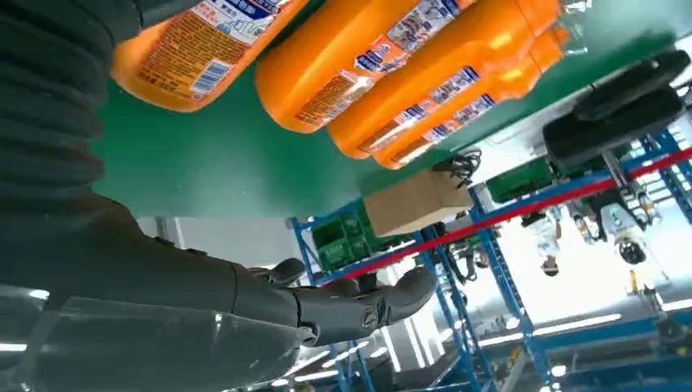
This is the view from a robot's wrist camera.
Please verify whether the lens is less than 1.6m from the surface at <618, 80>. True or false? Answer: true
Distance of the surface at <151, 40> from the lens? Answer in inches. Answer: about 8.1in
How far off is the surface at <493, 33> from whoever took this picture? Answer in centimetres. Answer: about 33.4cm
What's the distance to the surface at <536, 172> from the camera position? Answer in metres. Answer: about 2.265m
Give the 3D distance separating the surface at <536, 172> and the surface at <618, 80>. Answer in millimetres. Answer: about 1725mm
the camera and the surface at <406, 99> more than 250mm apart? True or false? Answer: true
